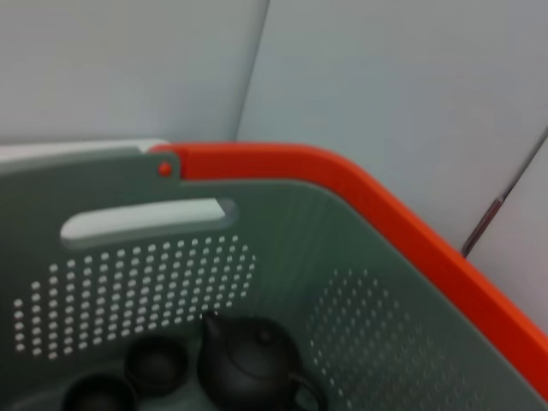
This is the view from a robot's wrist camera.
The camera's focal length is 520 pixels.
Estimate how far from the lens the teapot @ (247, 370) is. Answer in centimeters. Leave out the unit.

37.8

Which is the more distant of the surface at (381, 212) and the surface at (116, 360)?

surface at (116, 360)

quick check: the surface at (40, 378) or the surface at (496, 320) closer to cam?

surface at (496, 320)

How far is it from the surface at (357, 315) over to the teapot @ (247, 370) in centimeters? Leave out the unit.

8.9

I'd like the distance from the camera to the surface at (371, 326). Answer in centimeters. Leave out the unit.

36.1

